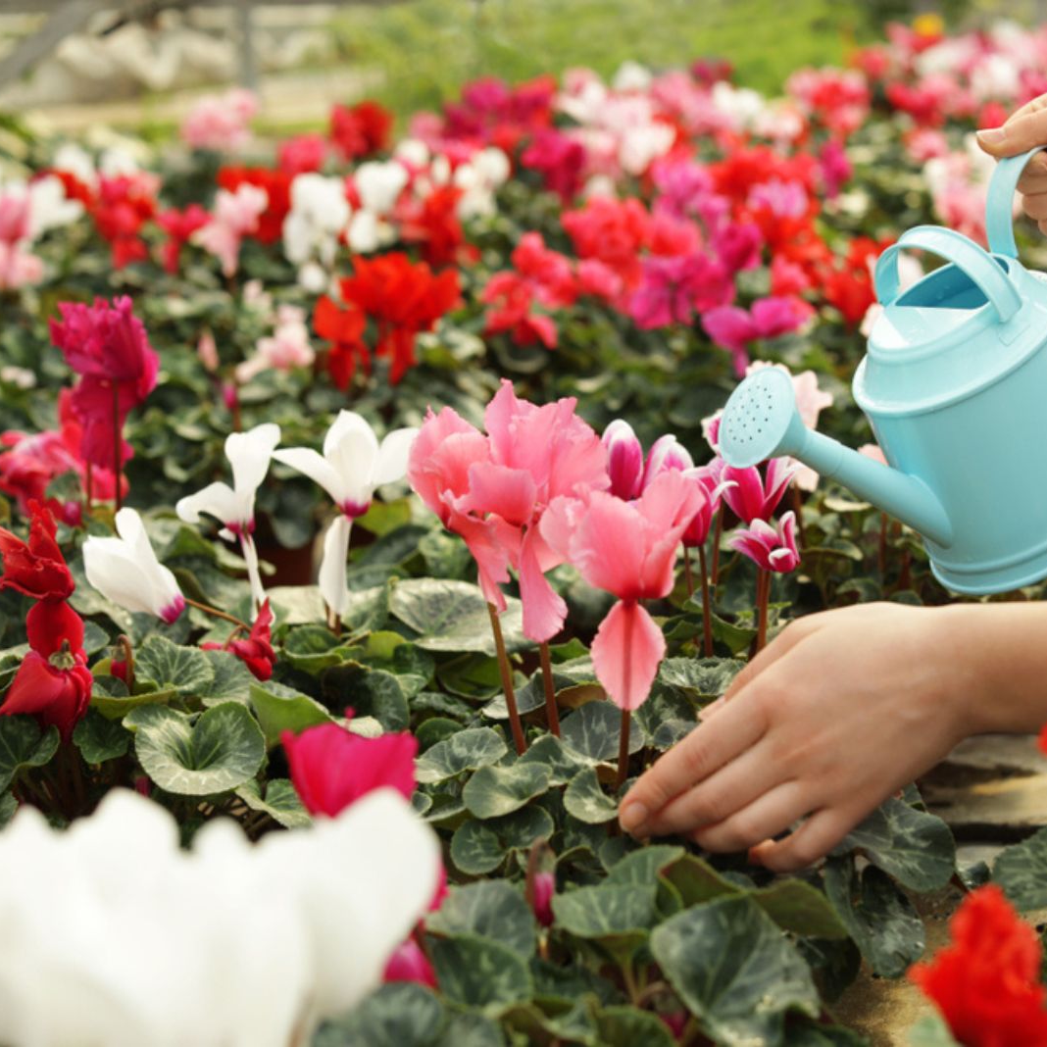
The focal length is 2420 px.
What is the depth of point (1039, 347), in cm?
115.8
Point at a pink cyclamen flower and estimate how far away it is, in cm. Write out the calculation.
Position in the image: (509, 492)
Opposite edges: (505, 379), (536, 640)
Span in the image = sqrt((536 - 505)^2 + (640 - 379)^2) = 263 px
Real span: about 12.0 cm
Distance = focal length * real span / span in the image = 2420 * 12.0 / 263 = 110.4 cm
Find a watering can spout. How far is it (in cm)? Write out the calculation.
Position in the image: (831, 460)
Opposite edges: (728, 400), (952, 531)
Span in the image = sqrt((952 - 728)^2 + (531 - 400)^2) = 259 px
Real span: about 12.0 cm
Distance = focal length * real span / span in the image = 2420 * 12.0 / 259 = 112.1 cm
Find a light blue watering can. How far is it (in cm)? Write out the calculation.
Position in the image: (968, 410)
Opposite edges: (921, 227), (1015, 588)
Span in the image = sqrt((1015 - 921)^2 + (588 - 227)^2) = 373 px
Real span: about 18.1 cm
Distance = focal length * real span / span in the image = 2420 * 18.1 / 373 = 117.4 cm
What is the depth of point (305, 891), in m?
0.835
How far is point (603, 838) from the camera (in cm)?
113.5
